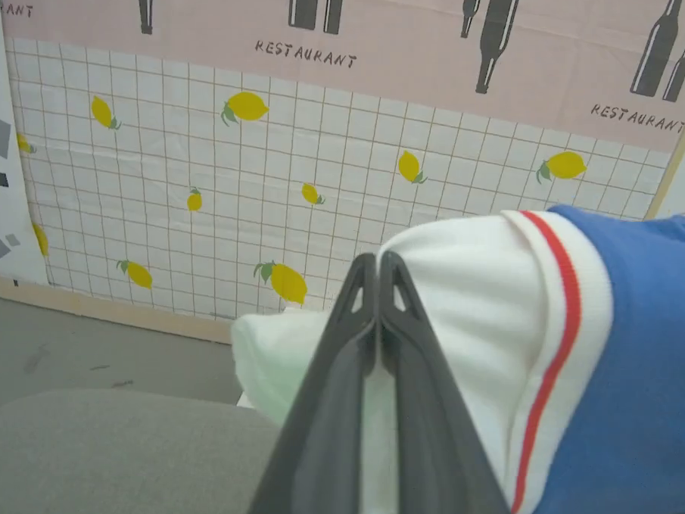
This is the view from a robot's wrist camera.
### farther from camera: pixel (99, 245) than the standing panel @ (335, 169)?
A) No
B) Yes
B) Yes

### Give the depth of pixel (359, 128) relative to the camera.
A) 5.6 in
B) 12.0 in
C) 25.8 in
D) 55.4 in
C) 25.8 in

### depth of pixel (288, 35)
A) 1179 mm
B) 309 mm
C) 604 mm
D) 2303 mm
C) 604 mm

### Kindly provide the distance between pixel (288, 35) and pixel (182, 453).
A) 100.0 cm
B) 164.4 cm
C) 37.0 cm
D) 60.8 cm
D) 60.8 cm

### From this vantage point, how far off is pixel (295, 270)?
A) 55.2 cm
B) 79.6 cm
B) 79.6 cm

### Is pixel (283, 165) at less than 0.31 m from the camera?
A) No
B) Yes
A) No

